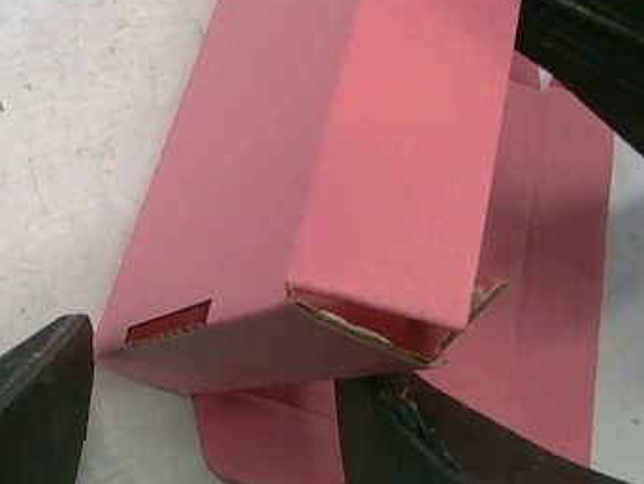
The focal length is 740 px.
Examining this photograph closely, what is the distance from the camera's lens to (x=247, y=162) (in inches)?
4.79

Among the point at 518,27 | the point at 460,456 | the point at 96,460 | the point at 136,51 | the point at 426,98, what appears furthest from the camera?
the point at 136,51

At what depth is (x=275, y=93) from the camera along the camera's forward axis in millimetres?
124

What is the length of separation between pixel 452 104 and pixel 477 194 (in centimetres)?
1.4

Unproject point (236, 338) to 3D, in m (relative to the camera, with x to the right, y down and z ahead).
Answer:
(-0.013, 0.014, 0.108)

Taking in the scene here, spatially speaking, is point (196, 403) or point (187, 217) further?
point (196, 403)

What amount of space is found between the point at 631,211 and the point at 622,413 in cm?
6.9

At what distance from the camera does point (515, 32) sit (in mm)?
116

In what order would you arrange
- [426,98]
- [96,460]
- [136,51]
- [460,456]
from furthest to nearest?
[136,51] > [96,460] > [426,98] > [460,456]

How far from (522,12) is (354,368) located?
0.209ft

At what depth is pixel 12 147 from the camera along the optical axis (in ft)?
0.585

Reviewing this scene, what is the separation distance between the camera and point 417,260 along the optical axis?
9.4 centimetres

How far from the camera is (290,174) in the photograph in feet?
0.337

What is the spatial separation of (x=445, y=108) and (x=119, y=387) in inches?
3.84

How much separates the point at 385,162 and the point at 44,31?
0.139 meters

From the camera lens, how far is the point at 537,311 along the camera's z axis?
8.25 inches

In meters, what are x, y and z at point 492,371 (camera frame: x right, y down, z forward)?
(0.043, 0.033, 0.196)

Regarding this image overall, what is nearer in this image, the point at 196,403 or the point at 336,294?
the point at 336,294

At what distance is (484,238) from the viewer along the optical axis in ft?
0.703

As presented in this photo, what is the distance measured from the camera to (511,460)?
0.082m

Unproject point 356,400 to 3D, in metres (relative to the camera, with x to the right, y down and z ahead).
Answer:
(0.005, 0.025, 0.120)

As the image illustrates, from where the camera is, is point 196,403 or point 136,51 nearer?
point 196,403

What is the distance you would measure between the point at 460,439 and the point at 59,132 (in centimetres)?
13.7
